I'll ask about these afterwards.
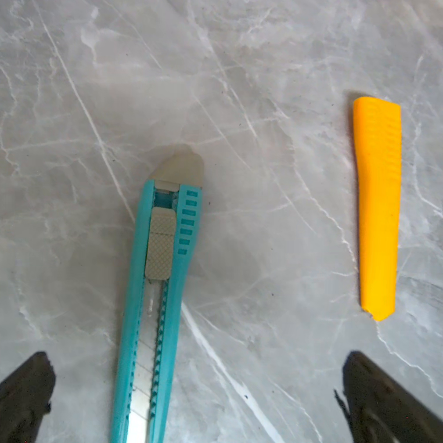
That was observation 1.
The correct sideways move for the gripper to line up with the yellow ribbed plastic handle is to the right.
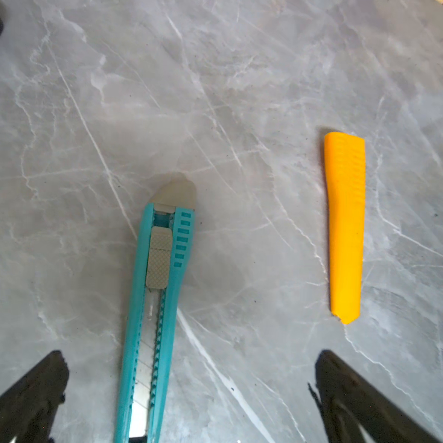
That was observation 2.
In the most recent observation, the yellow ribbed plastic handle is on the right.
